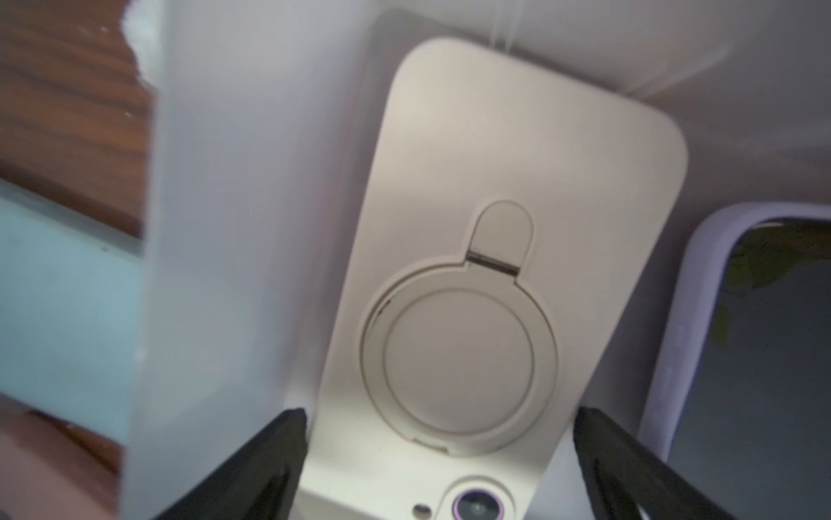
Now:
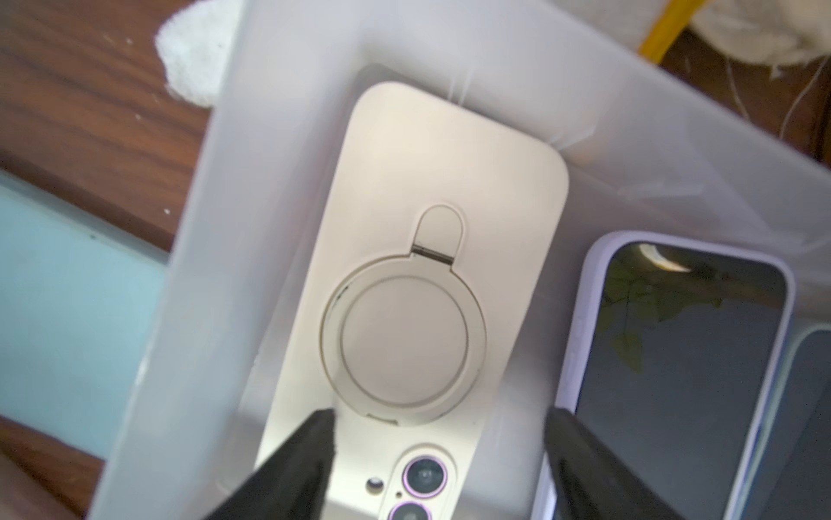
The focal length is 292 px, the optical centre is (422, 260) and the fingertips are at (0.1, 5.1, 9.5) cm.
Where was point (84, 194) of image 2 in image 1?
[97, 205]
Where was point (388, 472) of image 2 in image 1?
[437, 501]
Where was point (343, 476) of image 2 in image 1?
[385, 498]
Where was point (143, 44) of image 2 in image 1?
[116, 32]
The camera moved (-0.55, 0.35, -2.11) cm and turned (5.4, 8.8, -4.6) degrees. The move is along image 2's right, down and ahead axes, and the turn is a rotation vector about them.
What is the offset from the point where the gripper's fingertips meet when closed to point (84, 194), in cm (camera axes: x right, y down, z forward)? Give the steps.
In image 1: (97, 205)
Lens distortion: small
Corrected for the turn = (97, 205) rotated by (-5.4, -8.8, 4.6) degrees = (-10, 192)
Shift in x = -10 − 84 = -94 px
Pixels from centre = -10 − 422 = -432 px
Depth = (focal length × move right − pixels from centre × move ahead) / shift = (292 × (-0.55) − (-432) × (-2.11)) / (-94) = (-160.6 − 911.52) / (-94) = -1072.12 / (-94) = 11.4 cm
Right of the camera ≈ -13.3 cm
Down from the camera ≈ -2.4 cm
Offset = (right, down, depth) − fingertips = (-13.3, -2.4, 11.4) − (0.1, 5.1, 9.5) = (-13.4, -7.5, 1.9) cm
Is that point where the fingertips would close? no
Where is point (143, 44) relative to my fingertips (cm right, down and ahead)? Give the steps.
In image 1: (116, 32)
Lens distortion: small
Corrected for the turn = (116, 32) rotated by (-5.4, -8.8, 4.6) degrees = (57, 9)
Shift in x = 57 − 143 = -86 px
Pixels from centre = 57 − 422 = -365 px
Depth = (focal length × move right − pixels from centre × move ahead) / shift = (292 × (-0.55) − (-365) × (-2.11)) / (-86) = (-160.6 − 770.15) / (-86) = -930.75 / (-86) = 10.8 cm
Right of the camera ≈ -10.4 cm
Down from the camera ≈ -7.5 cm
Offset = (right, down, depth) − fingertips = (-10.4, -7.5, 10.8) − (0.1, 5.1, 9.5) = (-10.5, -12.6, 1.3) cm
Is that point where the fingertips would close? no
